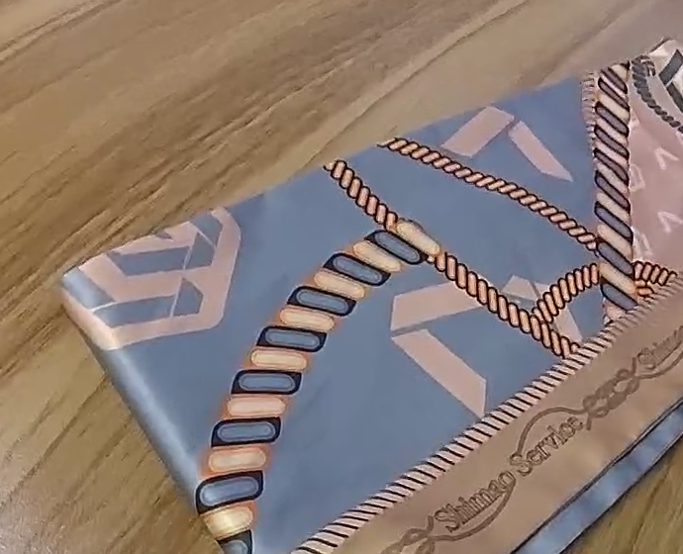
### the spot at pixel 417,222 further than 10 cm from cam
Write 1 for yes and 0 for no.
1

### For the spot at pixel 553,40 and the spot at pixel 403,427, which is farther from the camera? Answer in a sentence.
Of the spot at pixel 553,40 and the spot at pixel 403,427, the one farther from the camera is the spot at pixel 553,40.

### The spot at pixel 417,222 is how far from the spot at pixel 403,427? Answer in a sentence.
The distance separating the spot at pixel 403,427 and the spot at pixel 417,222 is roughly 7.1 cm.

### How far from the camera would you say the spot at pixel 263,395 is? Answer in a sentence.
In this image, the depth of the spot at pixel 263,395 is roughly 18.8 cm.

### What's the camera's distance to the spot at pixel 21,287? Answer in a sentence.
The spot at pixel 21,287 has a depth from the camera of 19.1 cm.

